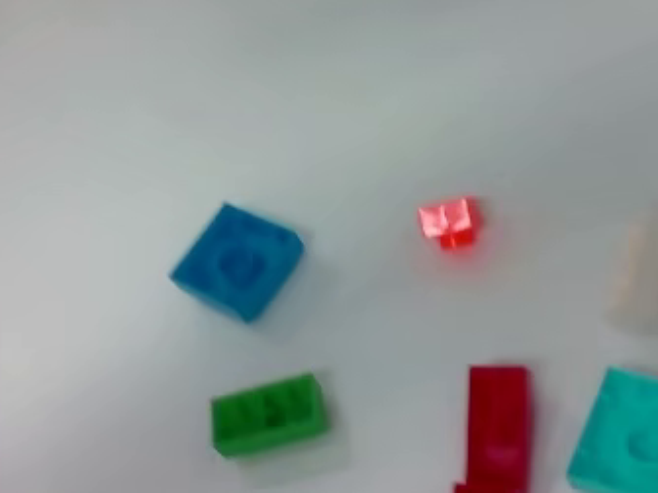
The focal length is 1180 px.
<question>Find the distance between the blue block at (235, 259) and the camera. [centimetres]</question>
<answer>37.1 centimetres</answer>
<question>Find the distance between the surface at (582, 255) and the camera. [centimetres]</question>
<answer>33.6 centimetres</answer>
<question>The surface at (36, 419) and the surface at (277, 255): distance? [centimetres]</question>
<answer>9.4 centimetres</answer>
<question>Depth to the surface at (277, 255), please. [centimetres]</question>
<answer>36.7 centimetres</answer>
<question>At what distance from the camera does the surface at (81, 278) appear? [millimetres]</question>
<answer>406 millimetres</answer>
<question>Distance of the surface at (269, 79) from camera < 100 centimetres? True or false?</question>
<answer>true</answer>
